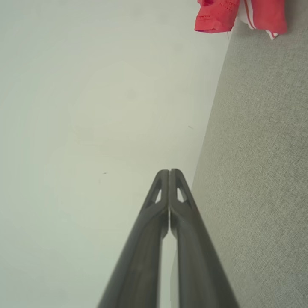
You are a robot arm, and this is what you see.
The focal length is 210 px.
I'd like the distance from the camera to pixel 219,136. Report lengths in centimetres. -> approximately 35.9 centimetres
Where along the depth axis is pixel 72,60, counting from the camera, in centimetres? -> approximately 56.5 centimetres
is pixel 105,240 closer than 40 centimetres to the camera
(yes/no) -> no
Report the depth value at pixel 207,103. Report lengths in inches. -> approximately 23.0 inches
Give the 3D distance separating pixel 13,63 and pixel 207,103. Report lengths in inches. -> approximately 20.0 inches
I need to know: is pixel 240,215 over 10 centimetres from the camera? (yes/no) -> yes
